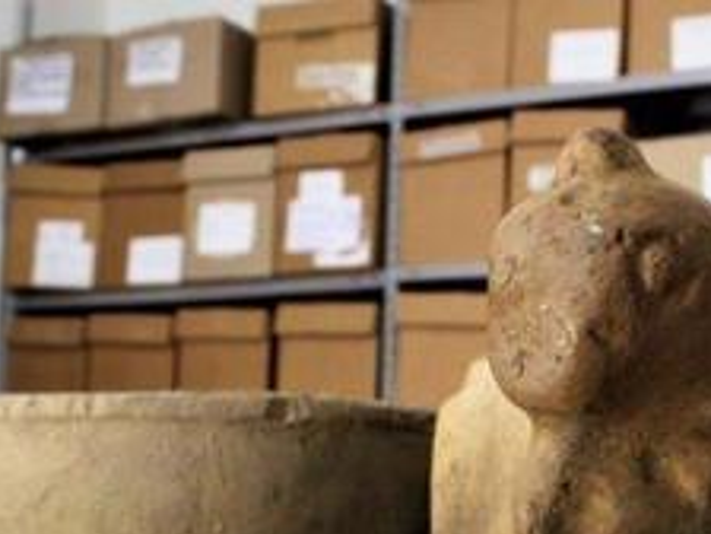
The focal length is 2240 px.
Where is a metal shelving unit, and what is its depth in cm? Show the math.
Pixel: (201, 135)
Endpoints: (26, 154), (385, 116)
Apparent size = √((385 − 26)² + (154 − 116)²) = 361 px
True size ≈ 68.4 cm
Distance = focal length × true size / apparent size = 2240 × 68.4 / 361 = 424.4 cm
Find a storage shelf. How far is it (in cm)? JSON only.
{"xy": [445, 106], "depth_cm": 394.5}
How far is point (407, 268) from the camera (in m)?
3.96
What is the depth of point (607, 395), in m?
1.85
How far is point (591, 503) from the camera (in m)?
1.88
